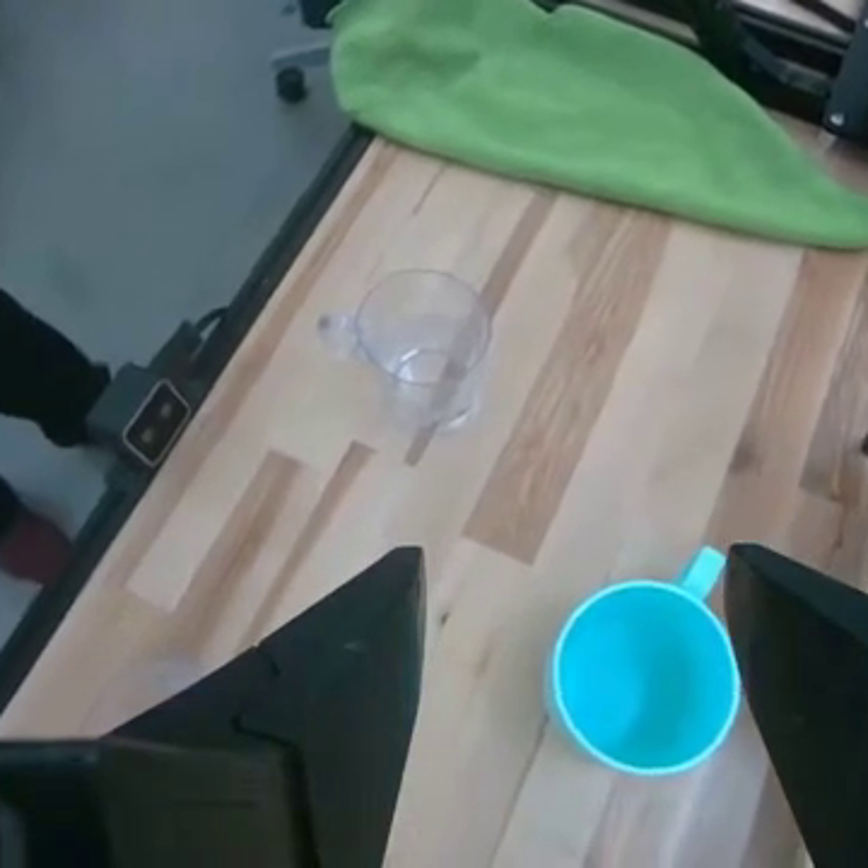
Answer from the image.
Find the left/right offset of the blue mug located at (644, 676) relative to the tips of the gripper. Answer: 0.068 m right, more or less.
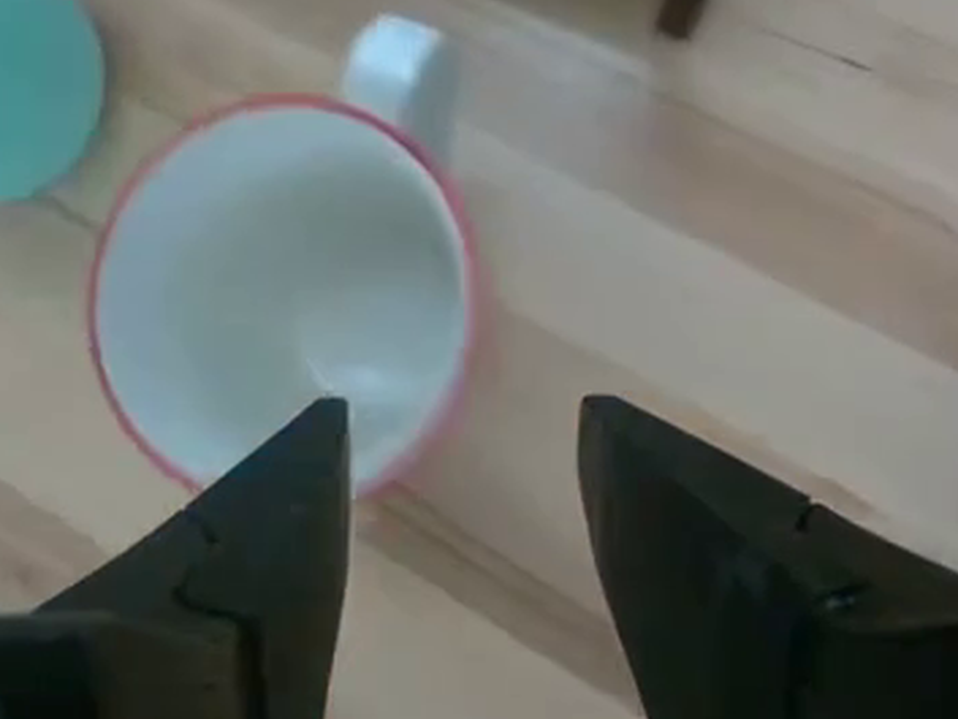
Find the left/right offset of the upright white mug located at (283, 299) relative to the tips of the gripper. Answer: 0.032 m left, more or less.
